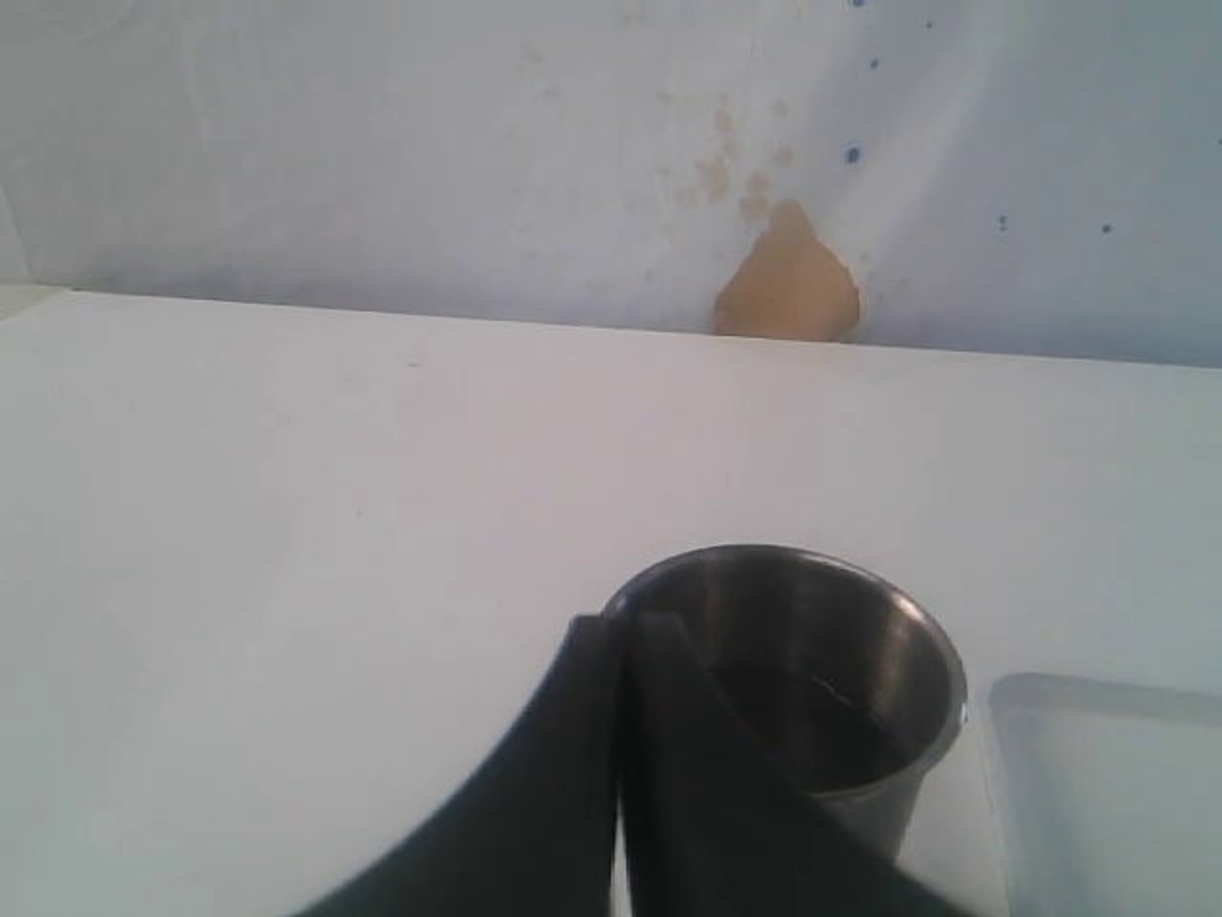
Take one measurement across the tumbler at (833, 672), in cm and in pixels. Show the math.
True size: about 8.1 cm
Opposite edges: (700, 550), (933, 765)
Size in the image = sqrt((933 - 700)^2 + (765 - 550)^2) = 317 px
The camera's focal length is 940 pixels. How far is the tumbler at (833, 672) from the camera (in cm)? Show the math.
Depth = focal length * true size / size in the image = 940 * 8.1 / 317 = 24.0 cm
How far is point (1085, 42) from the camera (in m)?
0.64
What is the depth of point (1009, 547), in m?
0.48
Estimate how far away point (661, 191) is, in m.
0.73
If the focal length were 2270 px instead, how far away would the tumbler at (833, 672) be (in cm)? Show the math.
Depth = focal length * true size / size in the image = 2270 * 8.1 / 317 = 58.0 cm
